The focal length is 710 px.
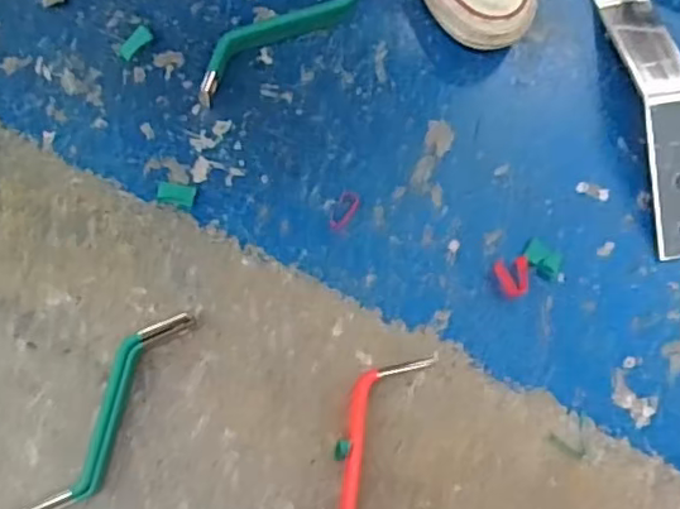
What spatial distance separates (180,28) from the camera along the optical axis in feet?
2.03

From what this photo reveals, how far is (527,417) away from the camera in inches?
22.82

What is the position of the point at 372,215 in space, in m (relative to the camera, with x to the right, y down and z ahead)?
(0.025, -0.031, 0.608)

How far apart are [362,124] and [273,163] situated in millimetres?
84

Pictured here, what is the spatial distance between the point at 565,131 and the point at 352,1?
21.6 centimetres

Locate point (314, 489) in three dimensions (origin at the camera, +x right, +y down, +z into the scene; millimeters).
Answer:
(-21, 185, 542)

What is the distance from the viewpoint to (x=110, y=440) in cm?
50.4

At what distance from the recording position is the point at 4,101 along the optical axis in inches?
22.99

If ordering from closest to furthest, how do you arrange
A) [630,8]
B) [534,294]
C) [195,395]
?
[195,395]
[534,294]
[630,8]

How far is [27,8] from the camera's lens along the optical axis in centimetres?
60.6

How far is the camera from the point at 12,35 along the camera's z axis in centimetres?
59.7

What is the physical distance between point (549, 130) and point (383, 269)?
0.631 ft

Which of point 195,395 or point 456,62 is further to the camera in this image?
point 456,62

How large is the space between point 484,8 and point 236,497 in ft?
1.43

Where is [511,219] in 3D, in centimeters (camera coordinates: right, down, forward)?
(14.1, -2.7, 61.9)

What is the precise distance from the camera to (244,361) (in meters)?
0.56

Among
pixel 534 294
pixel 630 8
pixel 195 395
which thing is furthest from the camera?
pixel 630 8

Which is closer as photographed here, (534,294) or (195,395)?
(195,395)

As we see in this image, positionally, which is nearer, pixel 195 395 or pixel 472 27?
pixel 195 395

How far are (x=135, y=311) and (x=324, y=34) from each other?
288 mm

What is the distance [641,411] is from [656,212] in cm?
16.6

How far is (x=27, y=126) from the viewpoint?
58.0 centimetres

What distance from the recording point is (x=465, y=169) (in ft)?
2.06
